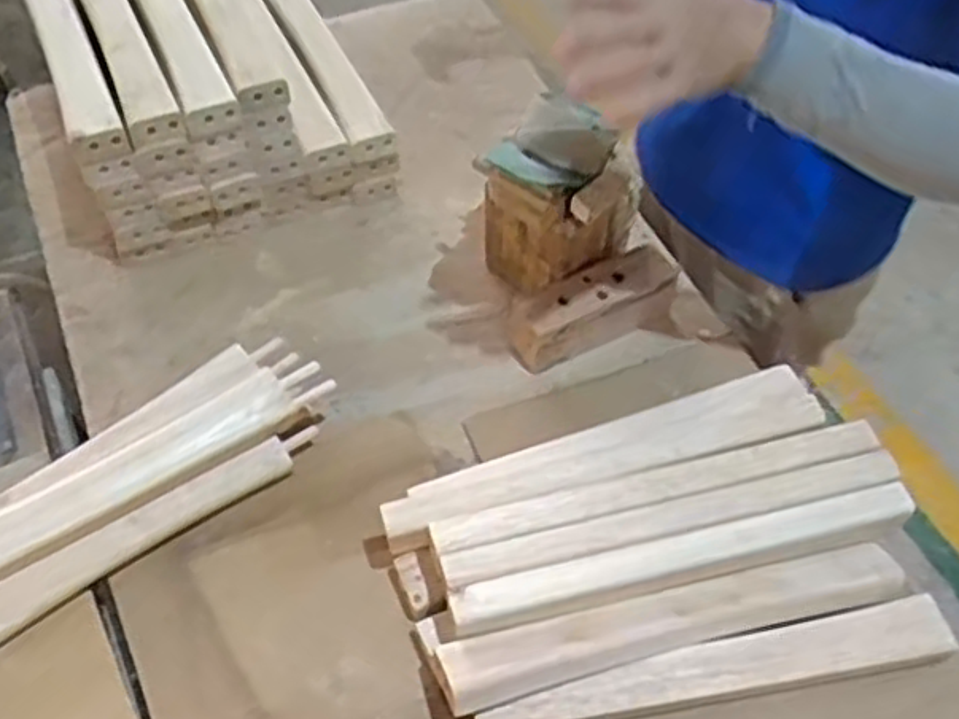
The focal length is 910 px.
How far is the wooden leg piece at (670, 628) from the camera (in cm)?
67.7
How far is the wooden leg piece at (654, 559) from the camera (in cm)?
68.8
